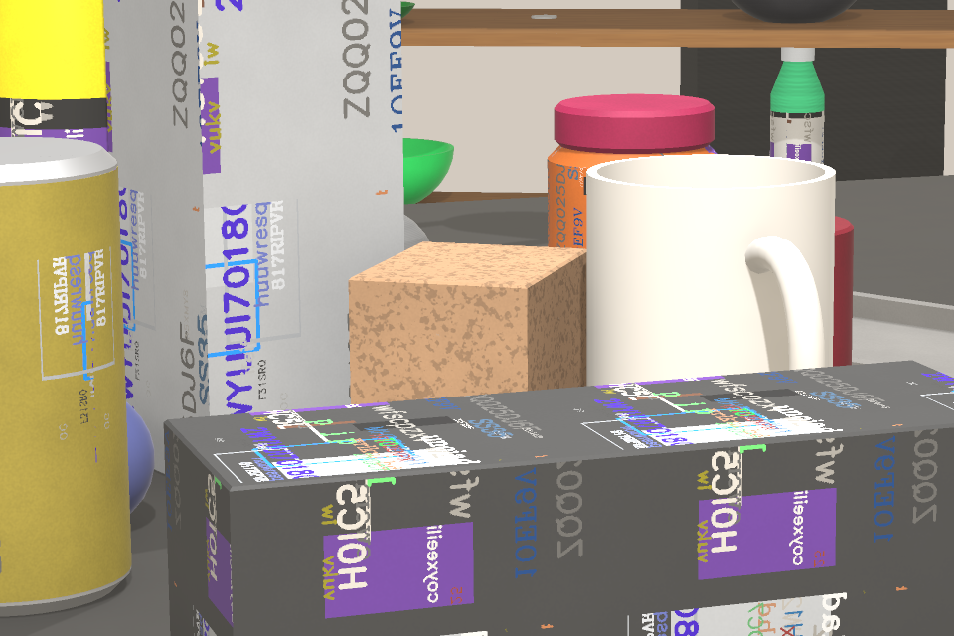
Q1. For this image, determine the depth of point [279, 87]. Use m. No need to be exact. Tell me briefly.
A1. 0.87 metres.

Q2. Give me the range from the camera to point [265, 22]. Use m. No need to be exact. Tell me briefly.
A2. 0.86 metres from the camera.

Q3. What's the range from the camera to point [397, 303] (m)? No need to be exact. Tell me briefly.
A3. Point [397, 303] sits about 0.84 metres away.

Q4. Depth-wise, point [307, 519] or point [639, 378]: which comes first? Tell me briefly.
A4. Point [307, 519] sits closer.

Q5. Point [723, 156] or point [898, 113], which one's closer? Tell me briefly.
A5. Point [723, 156], it seems.

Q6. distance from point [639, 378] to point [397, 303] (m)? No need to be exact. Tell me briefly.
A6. About 0.08 metres, straight-line.

